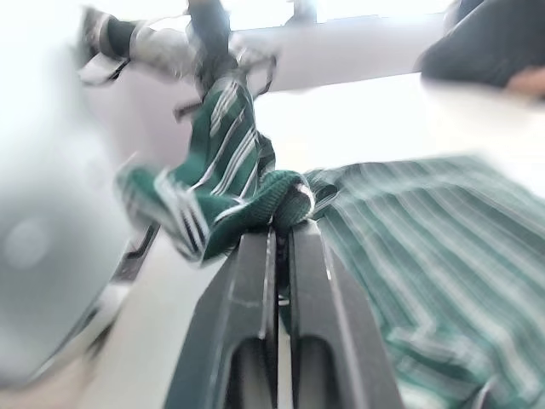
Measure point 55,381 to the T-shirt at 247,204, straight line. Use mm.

about 204 mm

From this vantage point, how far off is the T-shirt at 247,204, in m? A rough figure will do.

about 0.08 m

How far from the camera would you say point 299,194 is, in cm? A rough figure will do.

about 8 cm

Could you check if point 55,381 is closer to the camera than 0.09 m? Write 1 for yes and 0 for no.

0

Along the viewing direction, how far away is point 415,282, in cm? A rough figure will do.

about 20 cm

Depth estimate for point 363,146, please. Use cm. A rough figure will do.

about 44 cm

